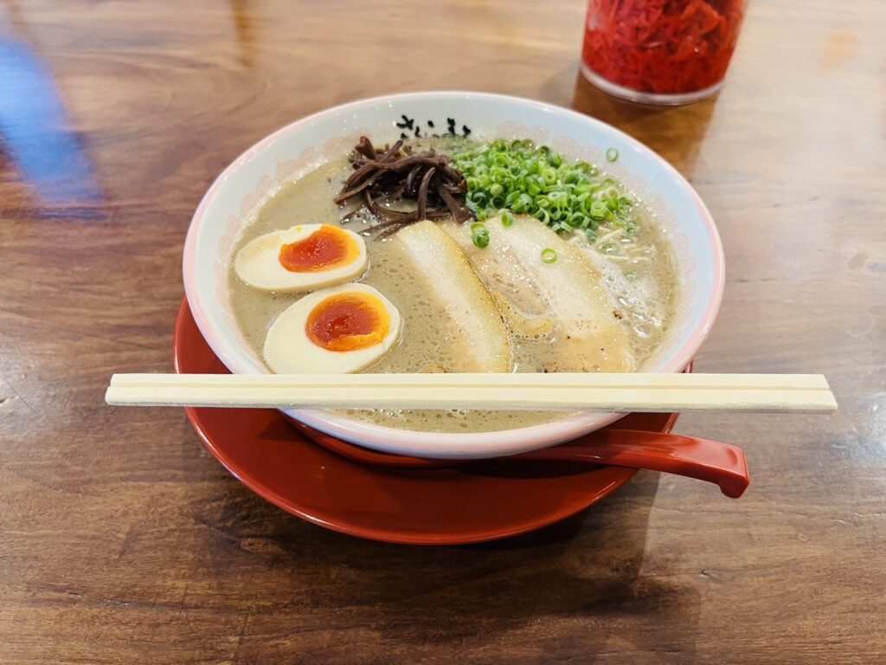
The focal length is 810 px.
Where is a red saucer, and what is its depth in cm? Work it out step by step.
Position in the image: (394, 488)
Edges: (195, 429), (617, 488)
Size in the image = sqrt((617 - 195)^2 + (488 - 429)^2) = 426 px
Real size: about 12.5 cm
Distance from the camera = focal length * real size / size in the image = 810 * 12.5 / 426 = 23.8 cm
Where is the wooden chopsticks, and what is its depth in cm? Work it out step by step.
Position in the image: (482, 395)
Edges: (110, 390), (833, 395)
Size in the image = sqrt((833 - 110)^2 + (395 - 390)^2) = 723 px
Real size: about 19.8 cm
Distance from the camera = focal length * real size / size in the image = 810 * 19.8 / 723 = 22.2 cm
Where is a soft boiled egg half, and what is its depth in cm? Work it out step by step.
Position in the image: (333, 332)
Edges: (264, 351), (399, 312)
Size in the image = sqrt((399 - 264)^2 + (351 - 312)^2) = 141 px
Real size: about 4.7 cm
Distance from the camera = focal length * real size / size in the image = 810 * 4.7 / 141 = 27.0 cm
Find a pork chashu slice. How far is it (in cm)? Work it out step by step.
Position in the image: (552, 291)
Edges: (444, 223), (633, 369)
Size in the image = sqrt((633 - 444)^2 + (369 - 223)^2) = 239 px
Real size: about 8.9 cm
Distance from the camera = focal length * real size / size in the image = 810 * 8.9 / 239 = 30.2 cm
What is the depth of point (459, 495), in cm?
23.8
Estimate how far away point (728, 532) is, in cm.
25.1
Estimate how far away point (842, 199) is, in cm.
38.2
